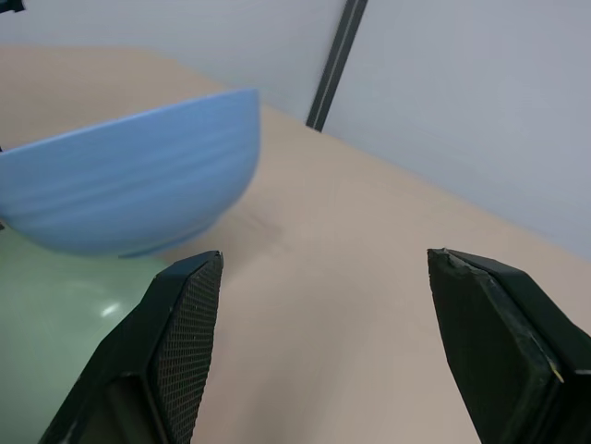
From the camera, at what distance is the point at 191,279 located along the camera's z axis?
0.250ft

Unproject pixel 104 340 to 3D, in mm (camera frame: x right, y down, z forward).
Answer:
(-32, 21, 63)

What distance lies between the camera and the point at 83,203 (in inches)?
5.92

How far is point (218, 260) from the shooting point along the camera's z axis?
0.099m

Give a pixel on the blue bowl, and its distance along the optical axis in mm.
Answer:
(130, 185), 153 mm

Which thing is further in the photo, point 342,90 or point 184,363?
point 342,90

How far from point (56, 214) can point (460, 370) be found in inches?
6.19

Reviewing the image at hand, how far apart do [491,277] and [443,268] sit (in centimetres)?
1.8

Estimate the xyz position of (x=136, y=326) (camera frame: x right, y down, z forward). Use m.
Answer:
(-0.027, 0.018, 0.064)

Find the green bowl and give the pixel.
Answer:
[45,325]

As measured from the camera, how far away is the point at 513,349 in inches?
2.40

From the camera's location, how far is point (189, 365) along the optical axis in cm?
7.2

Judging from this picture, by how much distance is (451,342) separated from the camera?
8.6 cm

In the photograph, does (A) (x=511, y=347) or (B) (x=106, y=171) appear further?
(B) (x=106, y=171)

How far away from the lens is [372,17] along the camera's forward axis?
0.815m

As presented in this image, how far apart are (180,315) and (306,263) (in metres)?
0.302

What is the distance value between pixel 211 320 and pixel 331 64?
88.2 cm

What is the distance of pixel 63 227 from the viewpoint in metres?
0.155
